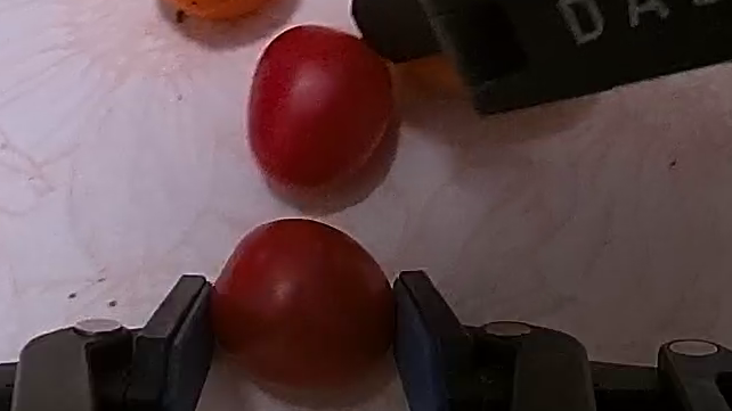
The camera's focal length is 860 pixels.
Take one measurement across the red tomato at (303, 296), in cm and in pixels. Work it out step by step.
Physical span ≈ 3.1 cm
Edge pixels: (303, 219), (303, 393)
Span in pixels = 393 − 219 = 174 px
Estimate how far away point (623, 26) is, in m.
0.09
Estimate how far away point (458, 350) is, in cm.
11.0
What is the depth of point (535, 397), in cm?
8.8
